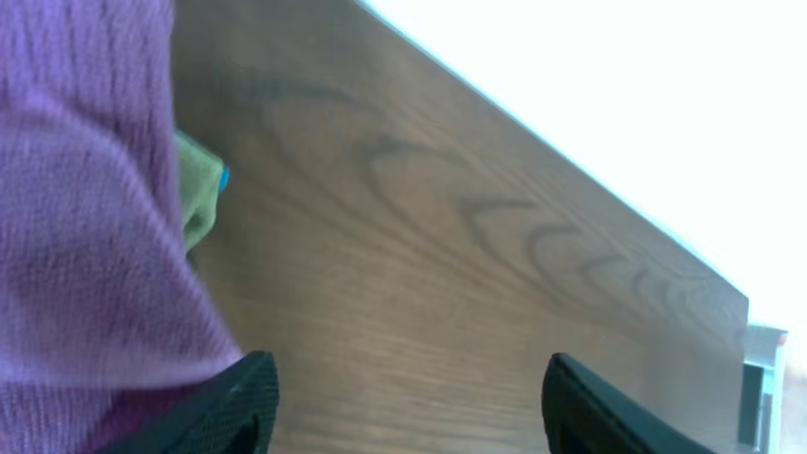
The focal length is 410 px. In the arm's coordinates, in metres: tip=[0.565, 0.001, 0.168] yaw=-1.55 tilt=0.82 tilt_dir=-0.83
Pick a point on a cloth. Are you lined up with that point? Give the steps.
Cloth: at (203, 170)
Going straight down, the gripper lands at: (211, 297)
Error right in the picture: about -0.019 m
Error up in the picture: about 0.062 m
Picture right, in the arm's axes = (cos(yaw), sin(yaw)) = (cos(-1.55), sin(-1.55)) = (0.021, -1.000)
Picture up, in the arm's axes = (-sin(yaw), cos(yaw)) = (1.000, 0.021)
Move = error right * picture right + error up * picture up = -0.019 * (0.021, -1.000) + 0.062 * (1.000, 0.021) = (0.062, 0.020) m
New position = tip + move = (0.565, 0.001) + (0.062, 0.020) = (0.627, 0.021) m
Length of the move = sqrt(0.062^2 + 0.020^2) = 0.065 m
Lined up (within 0.02 m)? 0.065 >= 0.02, so no
